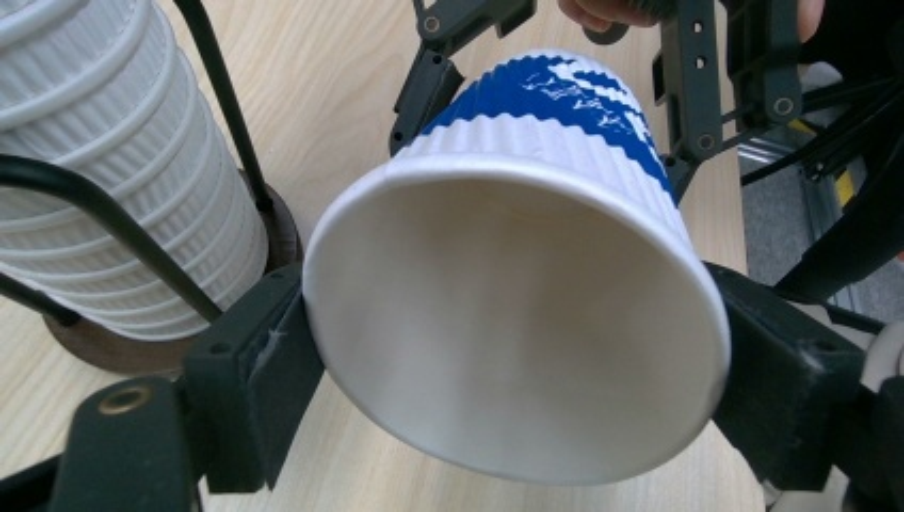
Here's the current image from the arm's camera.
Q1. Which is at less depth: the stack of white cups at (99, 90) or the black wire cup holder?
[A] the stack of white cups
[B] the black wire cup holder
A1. A

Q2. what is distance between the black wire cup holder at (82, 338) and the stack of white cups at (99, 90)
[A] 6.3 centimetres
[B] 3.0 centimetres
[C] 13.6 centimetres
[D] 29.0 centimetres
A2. C

